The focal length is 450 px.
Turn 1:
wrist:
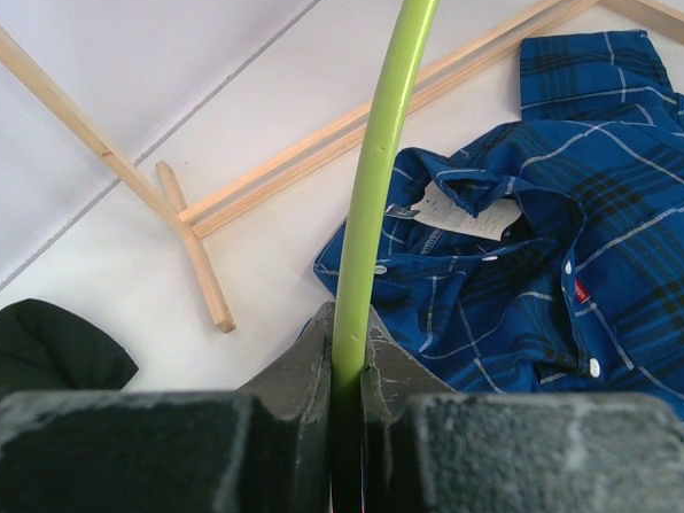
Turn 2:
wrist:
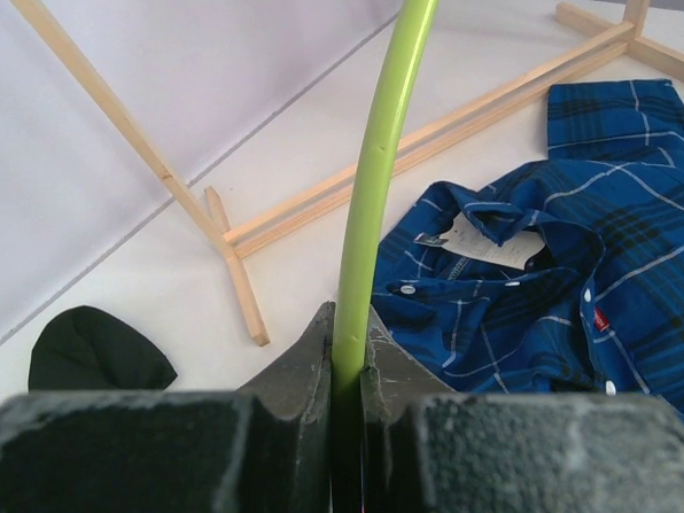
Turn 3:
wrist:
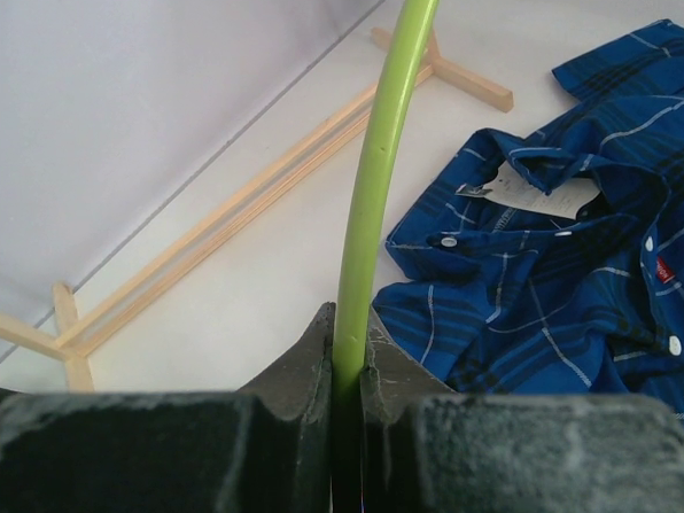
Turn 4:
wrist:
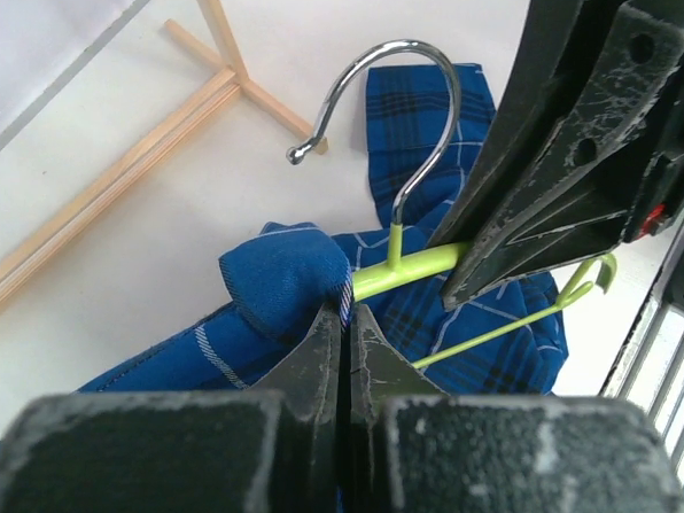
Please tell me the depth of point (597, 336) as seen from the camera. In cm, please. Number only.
42.4
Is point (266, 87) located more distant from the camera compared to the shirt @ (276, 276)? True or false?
True.
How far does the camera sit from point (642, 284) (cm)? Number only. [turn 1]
29.4
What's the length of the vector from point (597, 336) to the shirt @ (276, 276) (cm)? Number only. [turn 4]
39.7
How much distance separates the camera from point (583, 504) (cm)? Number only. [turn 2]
2.9
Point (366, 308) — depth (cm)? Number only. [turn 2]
9.7
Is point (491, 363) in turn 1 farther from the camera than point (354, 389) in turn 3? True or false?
True.
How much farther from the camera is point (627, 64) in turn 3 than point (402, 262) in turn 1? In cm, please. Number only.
12.7
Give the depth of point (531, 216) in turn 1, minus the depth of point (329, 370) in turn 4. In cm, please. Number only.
27.3
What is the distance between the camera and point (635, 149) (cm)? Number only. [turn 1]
35.7
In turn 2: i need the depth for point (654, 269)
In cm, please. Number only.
32.4
